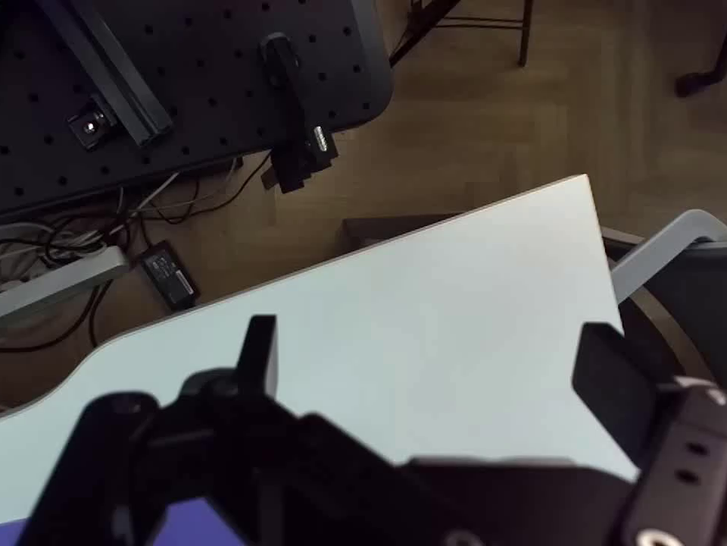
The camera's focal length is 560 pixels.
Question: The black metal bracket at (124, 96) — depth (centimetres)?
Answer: 39.5 centimetres

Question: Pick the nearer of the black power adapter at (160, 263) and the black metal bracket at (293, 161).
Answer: the black metal bracket

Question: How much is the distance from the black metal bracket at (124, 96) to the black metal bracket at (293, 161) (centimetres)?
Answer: 14.5 centimetres

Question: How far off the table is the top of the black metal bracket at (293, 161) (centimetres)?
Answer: 4.5 centimetres

